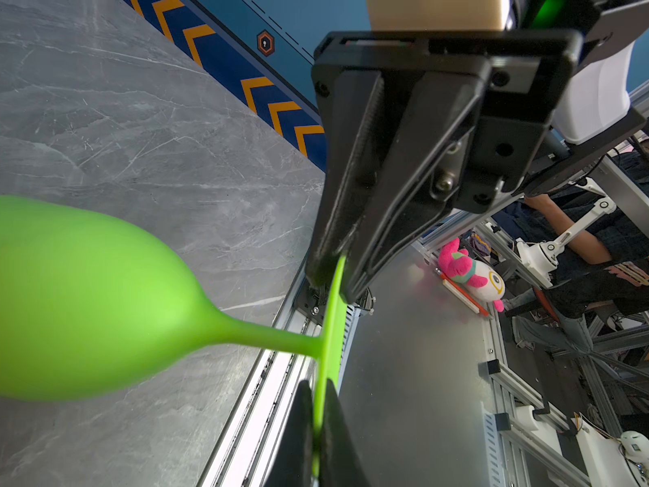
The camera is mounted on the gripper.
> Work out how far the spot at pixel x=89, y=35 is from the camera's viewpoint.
Approx. 46.2cm
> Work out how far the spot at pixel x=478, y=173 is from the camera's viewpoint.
Approx. 13.0cm
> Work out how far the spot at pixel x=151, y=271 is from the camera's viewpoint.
Approx. 10.5cm
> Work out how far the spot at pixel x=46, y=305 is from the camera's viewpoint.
Approx. 8.7cm
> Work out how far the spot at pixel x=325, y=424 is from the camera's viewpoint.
Approx. 7.3cm
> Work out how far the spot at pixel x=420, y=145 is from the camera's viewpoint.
Approx. 9.4cm
